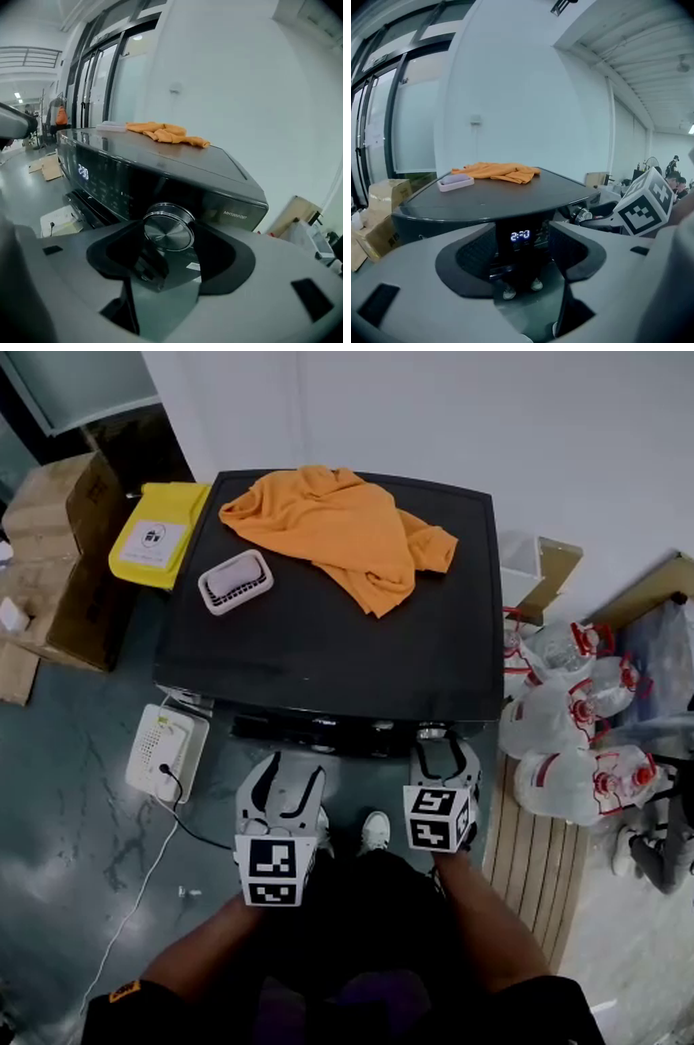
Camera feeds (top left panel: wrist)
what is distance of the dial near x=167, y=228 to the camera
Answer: 99 mm or so.
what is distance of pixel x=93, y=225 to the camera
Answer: 165 mm or so.
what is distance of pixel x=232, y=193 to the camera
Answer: 95 mm or so.
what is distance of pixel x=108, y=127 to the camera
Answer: 333 mm or so.
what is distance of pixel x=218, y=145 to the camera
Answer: 756 mm or so.
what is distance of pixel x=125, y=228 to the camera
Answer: 67 mm or so.
